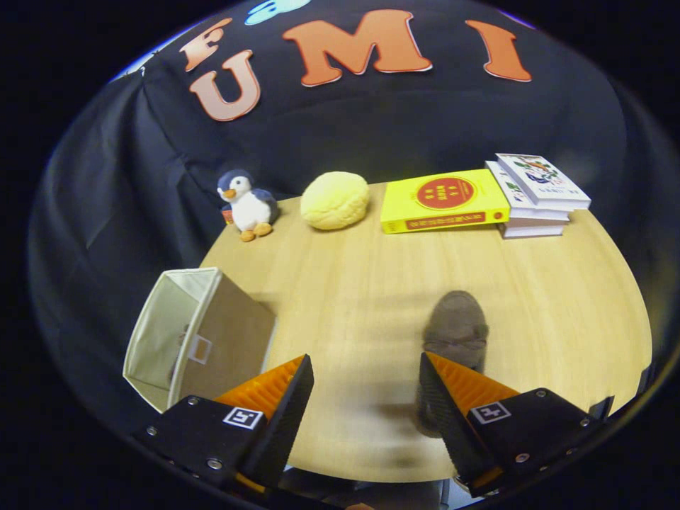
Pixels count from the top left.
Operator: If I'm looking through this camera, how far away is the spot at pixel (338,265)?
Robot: 18.3 inches
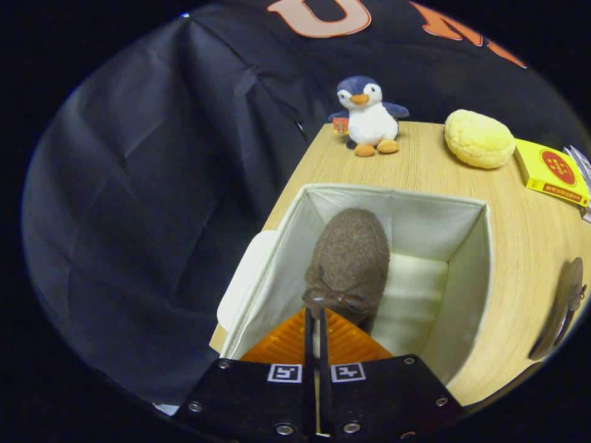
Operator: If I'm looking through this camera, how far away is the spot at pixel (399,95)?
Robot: 18.5 inches
